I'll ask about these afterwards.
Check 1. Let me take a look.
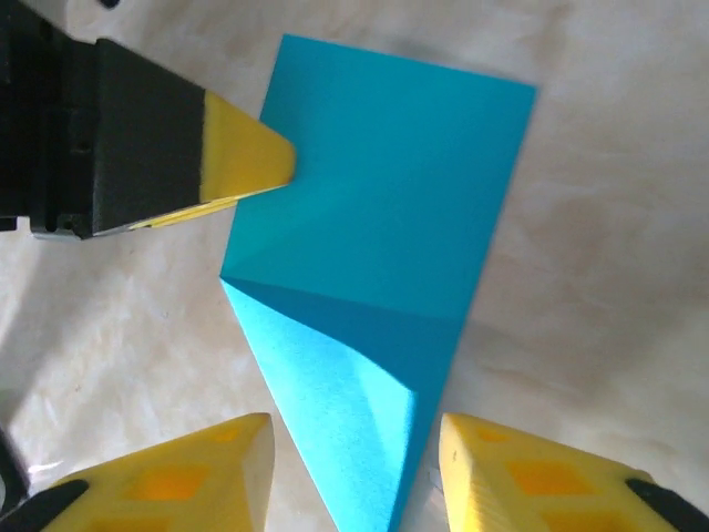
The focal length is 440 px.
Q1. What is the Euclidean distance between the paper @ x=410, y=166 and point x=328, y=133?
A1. 3.4 centimeters

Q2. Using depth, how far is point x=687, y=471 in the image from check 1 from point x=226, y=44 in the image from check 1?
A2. 28.6 centimeters

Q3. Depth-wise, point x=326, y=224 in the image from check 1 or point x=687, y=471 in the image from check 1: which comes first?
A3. Point x=687, y=471 in the image from check 1

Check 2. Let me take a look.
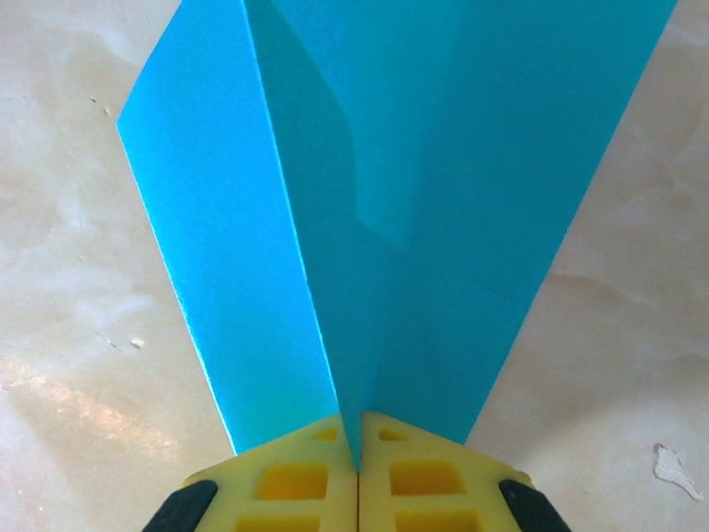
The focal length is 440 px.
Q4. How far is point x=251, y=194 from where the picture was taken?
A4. 9.1 centimeters

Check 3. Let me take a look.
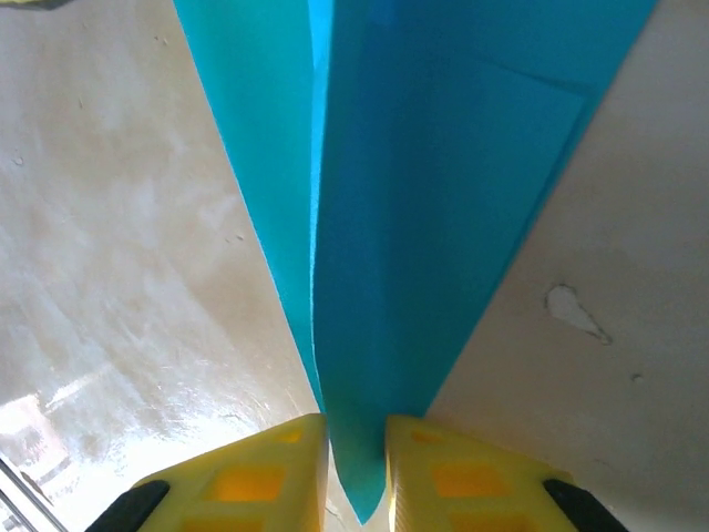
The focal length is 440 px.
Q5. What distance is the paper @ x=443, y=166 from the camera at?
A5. 7.4 centimeters

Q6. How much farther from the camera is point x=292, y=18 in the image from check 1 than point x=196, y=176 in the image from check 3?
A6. 11.7 centimeters

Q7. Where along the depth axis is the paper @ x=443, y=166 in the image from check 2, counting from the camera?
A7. 9.4 centimeters

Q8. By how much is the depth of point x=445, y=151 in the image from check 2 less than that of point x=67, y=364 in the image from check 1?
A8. 21.8 centimeters

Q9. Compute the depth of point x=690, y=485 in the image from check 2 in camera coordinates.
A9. 10.3 centimeters

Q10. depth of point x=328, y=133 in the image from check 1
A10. 16.8 centimeters

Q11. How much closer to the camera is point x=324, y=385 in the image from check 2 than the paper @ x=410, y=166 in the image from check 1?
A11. 7.0 centimeters

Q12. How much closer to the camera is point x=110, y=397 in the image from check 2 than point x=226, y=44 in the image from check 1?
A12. 16.4 centimeters

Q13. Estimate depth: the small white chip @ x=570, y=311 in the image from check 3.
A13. 7.1 centimeters

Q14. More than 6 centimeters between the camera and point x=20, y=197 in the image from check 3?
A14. Yes

